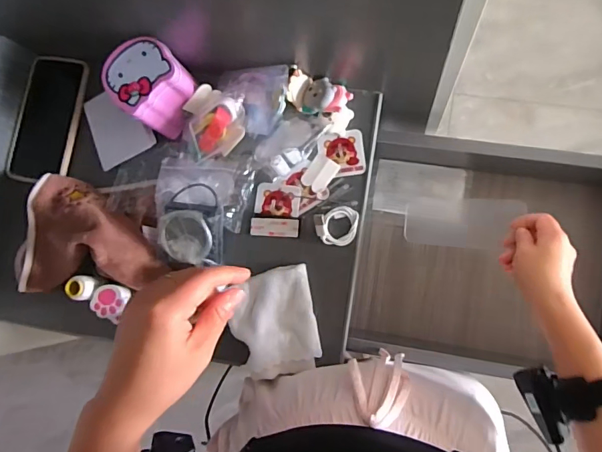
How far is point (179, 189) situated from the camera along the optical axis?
52.6 centimetres

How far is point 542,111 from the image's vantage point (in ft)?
3.66

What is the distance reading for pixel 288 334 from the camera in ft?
1.63

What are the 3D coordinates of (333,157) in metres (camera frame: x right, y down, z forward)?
(0.040, -0.083, 0.517)

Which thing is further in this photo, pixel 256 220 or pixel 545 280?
pixel 256 220

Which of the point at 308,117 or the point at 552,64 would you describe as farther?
the point at 552,64

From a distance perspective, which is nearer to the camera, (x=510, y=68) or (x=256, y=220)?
(x=256, y=220)

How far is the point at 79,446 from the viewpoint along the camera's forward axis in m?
0.29

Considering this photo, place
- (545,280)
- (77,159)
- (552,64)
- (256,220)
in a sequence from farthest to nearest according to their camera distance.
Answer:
(552,64), (77,159), (256,220), (545,280)

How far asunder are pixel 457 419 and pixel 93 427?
303mm

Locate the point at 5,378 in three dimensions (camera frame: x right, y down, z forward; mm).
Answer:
(-768, 398, 1193)

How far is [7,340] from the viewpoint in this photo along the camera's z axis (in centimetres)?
58.2

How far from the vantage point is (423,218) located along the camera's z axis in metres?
0.61

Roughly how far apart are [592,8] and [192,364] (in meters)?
1.24

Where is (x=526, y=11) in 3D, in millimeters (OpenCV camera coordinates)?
(591, -562, 1080)

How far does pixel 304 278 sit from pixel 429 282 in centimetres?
21.8

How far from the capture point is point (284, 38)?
1.728ft

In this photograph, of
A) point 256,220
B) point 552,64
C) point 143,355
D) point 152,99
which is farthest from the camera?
point 552,64

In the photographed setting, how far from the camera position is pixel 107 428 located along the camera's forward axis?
11.09 inches

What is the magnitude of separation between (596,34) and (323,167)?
962 millimetres

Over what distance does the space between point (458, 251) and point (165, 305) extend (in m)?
0.45

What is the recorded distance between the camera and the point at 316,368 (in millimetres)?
487

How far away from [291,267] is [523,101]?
96.2cm
